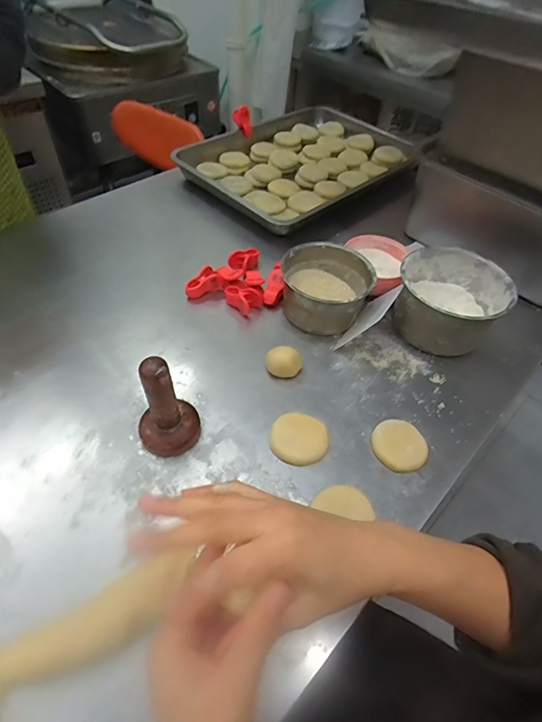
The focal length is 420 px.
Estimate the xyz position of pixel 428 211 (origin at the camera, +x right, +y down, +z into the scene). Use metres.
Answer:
(0.277, -0.263, 0.734)

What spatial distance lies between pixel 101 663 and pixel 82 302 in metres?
0.473

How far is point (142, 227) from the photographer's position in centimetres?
76.0

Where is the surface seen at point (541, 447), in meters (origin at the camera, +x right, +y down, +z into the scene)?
(0.962, 0.308, 1.483)

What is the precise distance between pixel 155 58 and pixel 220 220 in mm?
1051

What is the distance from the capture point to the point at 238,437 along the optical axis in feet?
1.622

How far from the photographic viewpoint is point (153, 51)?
1.404 metres

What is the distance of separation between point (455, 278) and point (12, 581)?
0.674 metres

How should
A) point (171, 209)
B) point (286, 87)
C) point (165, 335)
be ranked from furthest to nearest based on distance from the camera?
1. point (286, 87)
2. point (171, 209)
3. point (165, 335)

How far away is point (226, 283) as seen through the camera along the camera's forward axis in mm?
644

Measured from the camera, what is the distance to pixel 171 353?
569 mm

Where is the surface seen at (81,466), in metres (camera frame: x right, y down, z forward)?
(-0.209, 0.116, 0.460)

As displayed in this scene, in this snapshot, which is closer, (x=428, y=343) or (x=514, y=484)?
(x=428, y=343)

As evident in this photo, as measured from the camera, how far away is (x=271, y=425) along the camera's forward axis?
49.3 centimetres

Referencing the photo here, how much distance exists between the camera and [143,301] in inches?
25.76

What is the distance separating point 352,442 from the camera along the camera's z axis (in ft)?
1.656

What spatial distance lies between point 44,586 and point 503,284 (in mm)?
655

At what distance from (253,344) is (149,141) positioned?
740mm

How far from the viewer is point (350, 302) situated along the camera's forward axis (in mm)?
553

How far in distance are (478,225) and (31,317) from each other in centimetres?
72.3

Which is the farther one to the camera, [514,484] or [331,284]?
[514,484]

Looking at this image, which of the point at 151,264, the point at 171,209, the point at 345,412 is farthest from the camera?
the point at 171,209

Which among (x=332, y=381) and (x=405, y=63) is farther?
(x=405, y=63)
